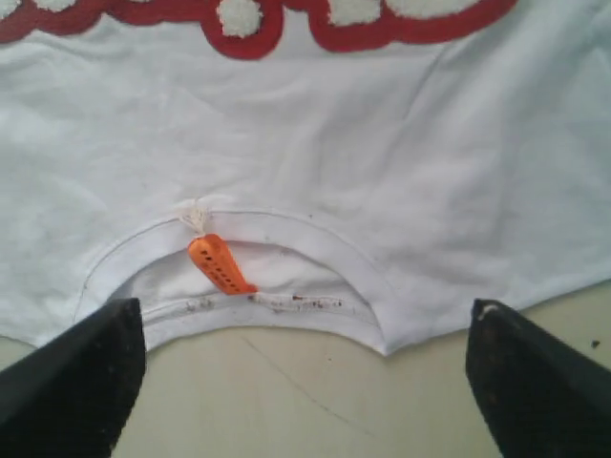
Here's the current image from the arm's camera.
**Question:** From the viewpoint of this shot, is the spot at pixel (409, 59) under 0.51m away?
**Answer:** Yes.

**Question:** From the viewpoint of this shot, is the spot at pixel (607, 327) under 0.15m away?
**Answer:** No.

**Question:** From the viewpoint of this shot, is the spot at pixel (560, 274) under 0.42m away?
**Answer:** Yes.

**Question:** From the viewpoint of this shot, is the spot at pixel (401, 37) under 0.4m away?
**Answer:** Yes.

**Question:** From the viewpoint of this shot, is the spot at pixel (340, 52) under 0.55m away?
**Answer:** Yes.

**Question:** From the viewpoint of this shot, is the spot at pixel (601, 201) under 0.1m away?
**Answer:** No.

